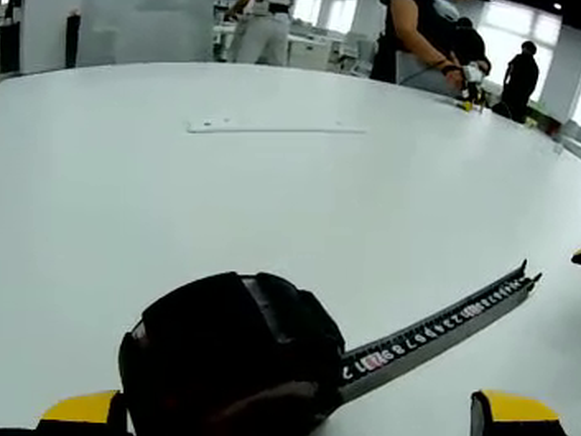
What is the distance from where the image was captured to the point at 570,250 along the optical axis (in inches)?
14.61

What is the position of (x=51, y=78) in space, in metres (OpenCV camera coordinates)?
(-0.612, -0.363, 0.685)

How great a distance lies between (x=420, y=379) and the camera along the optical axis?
18.3 centimetres

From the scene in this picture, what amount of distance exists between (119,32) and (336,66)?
3751 millimetres

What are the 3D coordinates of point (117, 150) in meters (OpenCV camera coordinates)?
(-0.205, -0.081, 0.373)

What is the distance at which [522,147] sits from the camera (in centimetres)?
92.8

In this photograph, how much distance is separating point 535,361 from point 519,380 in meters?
0.03

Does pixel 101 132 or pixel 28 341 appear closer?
pixel 28 341

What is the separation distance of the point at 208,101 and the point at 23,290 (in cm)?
49.0

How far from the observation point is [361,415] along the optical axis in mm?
159

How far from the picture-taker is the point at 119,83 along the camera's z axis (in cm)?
66.2

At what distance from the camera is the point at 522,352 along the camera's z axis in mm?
207

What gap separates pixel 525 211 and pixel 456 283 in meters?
0.30

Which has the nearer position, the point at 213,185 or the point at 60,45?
the point at 213,185

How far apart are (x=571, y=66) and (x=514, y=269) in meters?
5.83

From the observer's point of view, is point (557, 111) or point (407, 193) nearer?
point (407, 193)

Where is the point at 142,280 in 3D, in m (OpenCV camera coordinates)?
(-0.099, 0.040, 0.215)

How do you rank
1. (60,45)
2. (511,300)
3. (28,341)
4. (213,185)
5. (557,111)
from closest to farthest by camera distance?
(28,341) → (511,300) → (213,185) → (60,45) → (557,111)

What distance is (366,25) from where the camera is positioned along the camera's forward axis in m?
5.69

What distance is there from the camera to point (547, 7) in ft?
12.27

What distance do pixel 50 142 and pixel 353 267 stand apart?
40.2 cm

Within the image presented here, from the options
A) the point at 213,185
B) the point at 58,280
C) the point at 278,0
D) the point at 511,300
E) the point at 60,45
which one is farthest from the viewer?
the point at 60,45

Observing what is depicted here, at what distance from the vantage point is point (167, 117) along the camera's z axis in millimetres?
489
